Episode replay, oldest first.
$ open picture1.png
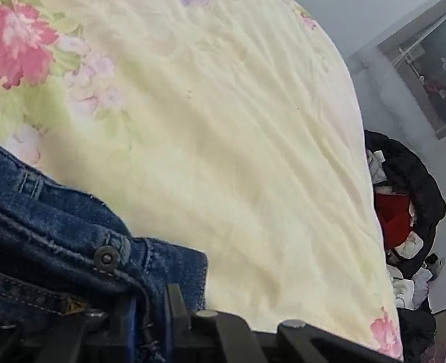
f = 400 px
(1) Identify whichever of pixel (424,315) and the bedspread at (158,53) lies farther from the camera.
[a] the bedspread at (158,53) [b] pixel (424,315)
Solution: [b] pixel (424,315)
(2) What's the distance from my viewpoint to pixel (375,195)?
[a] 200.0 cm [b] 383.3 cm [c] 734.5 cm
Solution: [a] 200.0 cm
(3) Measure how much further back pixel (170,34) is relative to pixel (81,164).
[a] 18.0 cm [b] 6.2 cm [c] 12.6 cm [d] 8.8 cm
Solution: [c] 12.6 cm
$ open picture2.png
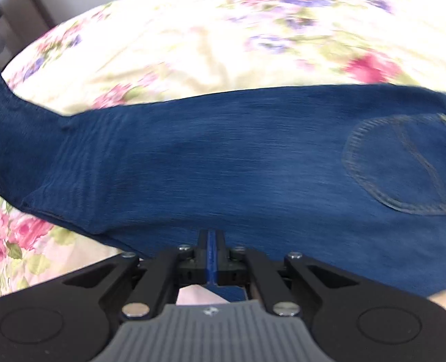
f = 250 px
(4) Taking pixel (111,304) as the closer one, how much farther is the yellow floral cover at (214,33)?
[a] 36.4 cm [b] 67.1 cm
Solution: [a] 36.4 cm
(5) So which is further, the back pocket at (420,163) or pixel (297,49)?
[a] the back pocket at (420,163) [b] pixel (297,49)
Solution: [b] pixel (297,49)
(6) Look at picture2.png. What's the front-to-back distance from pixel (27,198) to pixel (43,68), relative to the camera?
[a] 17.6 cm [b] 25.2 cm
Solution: [b] 25.2 cm
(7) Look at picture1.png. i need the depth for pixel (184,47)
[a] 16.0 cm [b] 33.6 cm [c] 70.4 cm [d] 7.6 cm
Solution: [b] 33.6 cm
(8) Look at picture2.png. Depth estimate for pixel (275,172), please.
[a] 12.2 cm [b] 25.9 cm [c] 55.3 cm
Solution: [b] 25.9 cm
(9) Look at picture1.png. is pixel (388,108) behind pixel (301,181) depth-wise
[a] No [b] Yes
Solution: [b] Yes
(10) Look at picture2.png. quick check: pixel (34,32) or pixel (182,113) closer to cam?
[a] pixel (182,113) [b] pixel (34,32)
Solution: [a] pixel (182,113)
